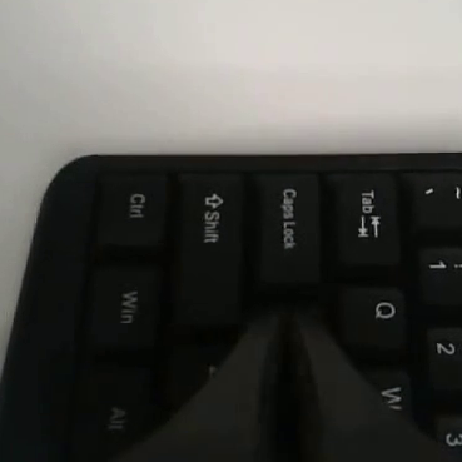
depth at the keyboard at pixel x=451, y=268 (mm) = 145
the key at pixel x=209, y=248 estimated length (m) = 0.04
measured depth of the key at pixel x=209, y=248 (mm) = 146
